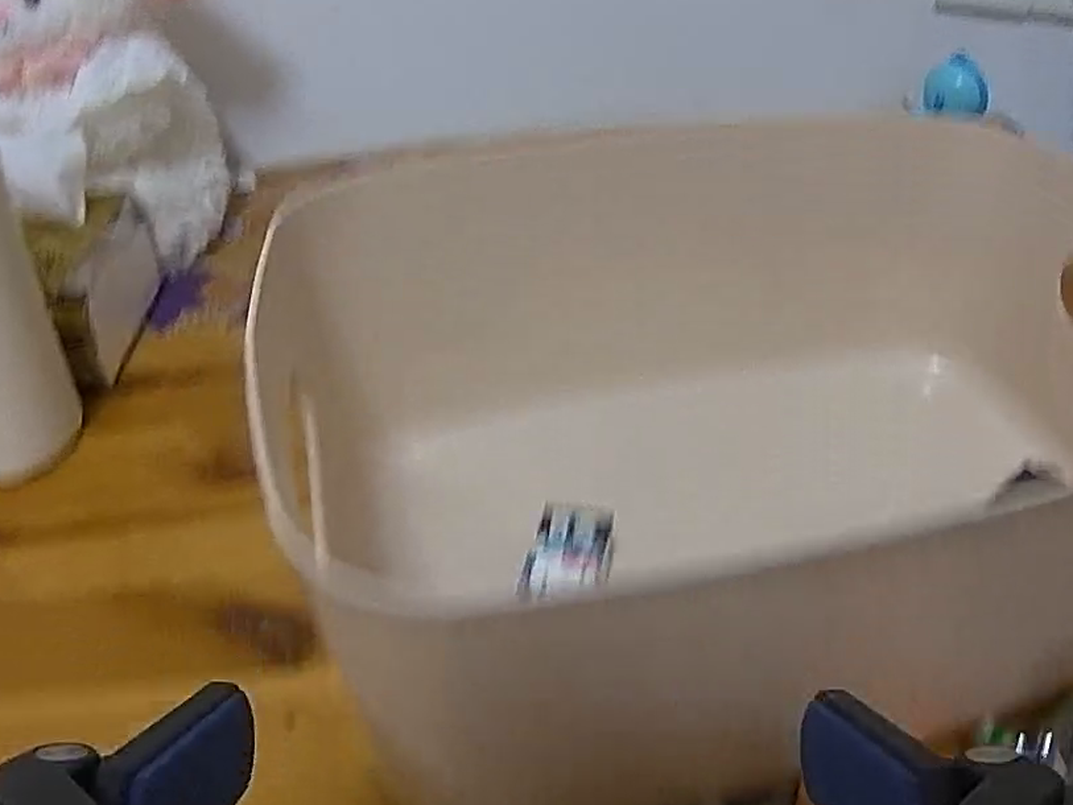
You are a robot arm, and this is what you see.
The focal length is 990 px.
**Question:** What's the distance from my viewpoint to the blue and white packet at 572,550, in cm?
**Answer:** 31.3 centimetres

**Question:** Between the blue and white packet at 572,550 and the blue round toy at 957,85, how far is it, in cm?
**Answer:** 47.7 centimetres

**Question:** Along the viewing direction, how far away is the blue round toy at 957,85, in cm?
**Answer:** 58.6 centimetres

